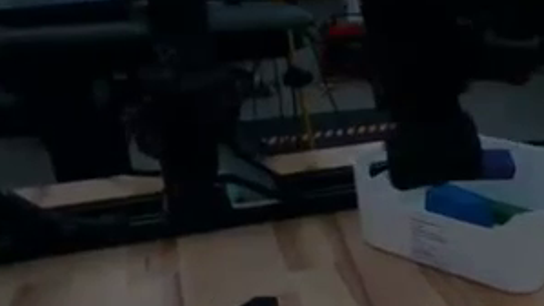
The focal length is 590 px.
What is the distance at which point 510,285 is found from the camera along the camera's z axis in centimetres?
45.5

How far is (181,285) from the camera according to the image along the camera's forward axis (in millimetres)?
522

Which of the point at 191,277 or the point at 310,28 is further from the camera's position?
the point at 310,28

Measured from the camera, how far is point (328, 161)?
73.5 cm

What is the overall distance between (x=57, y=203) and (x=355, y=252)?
35.0cm

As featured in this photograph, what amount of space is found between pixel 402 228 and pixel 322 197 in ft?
0.424

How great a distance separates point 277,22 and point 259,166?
35.8 cm

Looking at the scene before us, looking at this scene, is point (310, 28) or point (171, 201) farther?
point (310, 28)

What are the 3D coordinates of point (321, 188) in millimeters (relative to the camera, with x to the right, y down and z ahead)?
(55, 39, 646)

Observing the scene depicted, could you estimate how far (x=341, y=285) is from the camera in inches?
19.54

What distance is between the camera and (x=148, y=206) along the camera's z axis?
0.636 meters

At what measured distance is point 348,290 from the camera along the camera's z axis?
489 millimetres

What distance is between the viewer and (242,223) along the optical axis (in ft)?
2.018

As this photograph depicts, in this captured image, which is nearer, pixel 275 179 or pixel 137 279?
pixel 137 279

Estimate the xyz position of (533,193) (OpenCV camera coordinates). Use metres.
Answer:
(0.251, 0.038, 0.537)

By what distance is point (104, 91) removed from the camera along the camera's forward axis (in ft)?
2.979

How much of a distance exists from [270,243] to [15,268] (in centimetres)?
23.5

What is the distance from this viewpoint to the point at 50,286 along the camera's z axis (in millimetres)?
541

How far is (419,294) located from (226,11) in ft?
2.134

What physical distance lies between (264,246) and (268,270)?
0.043m

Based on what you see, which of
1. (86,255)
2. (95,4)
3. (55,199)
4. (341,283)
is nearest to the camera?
(341,283)

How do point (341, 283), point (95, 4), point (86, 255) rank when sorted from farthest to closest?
point (95, 4), point (86, 255), point (341, 283)

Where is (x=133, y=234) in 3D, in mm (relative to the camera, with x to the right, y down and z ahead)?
(-133, 81, 600)
